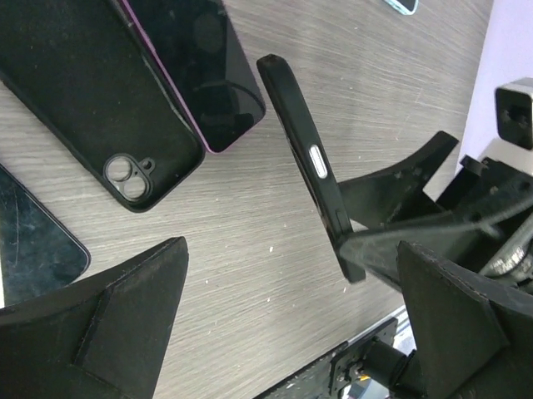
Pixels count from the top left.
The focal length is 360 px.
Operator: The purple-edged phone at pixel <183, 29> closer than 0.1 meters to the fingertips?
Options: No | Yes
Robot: No
